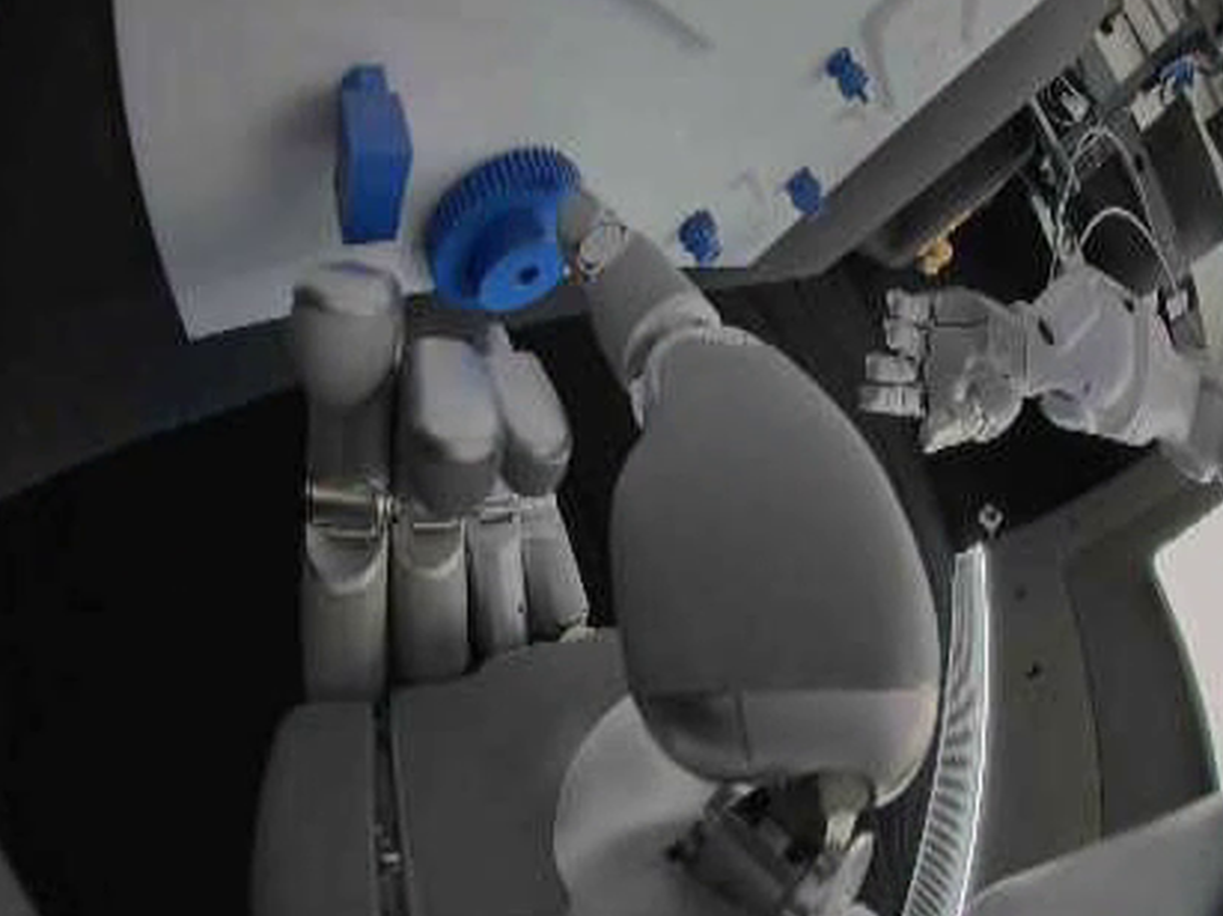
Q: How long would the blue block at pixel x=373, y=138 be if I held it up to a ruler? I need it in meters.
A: 0.032 m
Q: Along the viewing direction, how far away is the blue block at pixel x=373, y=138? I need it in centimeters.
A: 6.2 cm
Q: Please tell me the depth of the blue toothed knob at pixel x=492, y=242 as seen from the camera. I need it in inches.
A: 4.8 in
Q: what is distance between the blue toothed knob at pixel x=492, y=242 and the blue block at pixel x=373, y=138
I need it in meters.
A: 0.061 m
